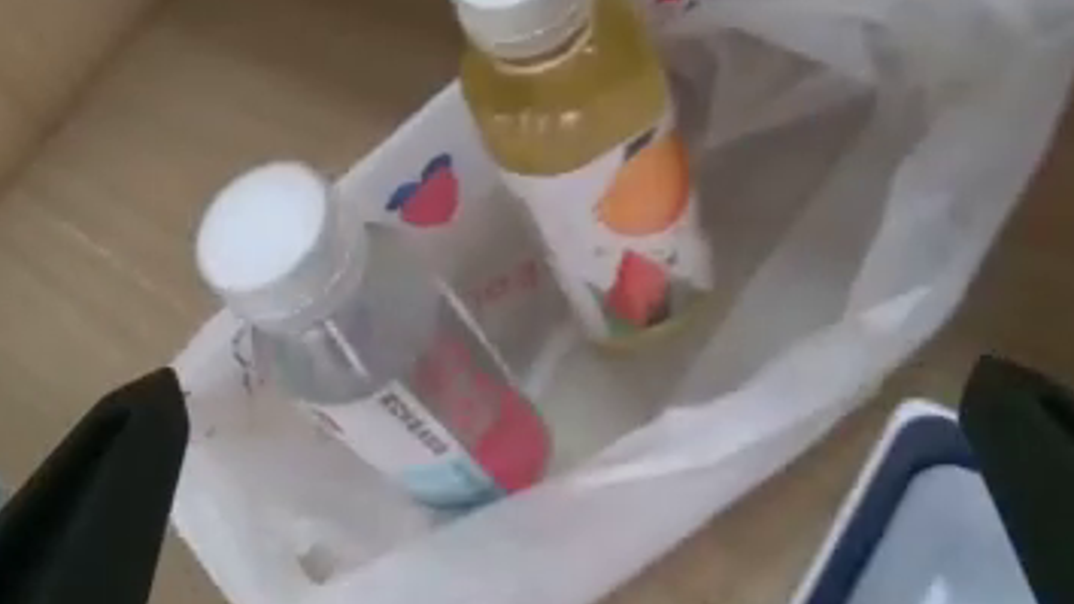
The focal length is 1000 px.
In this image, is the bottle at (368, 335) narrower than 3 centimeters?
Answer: Nope.
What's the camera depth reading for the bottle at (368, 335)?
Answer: 25.8 centimeters.
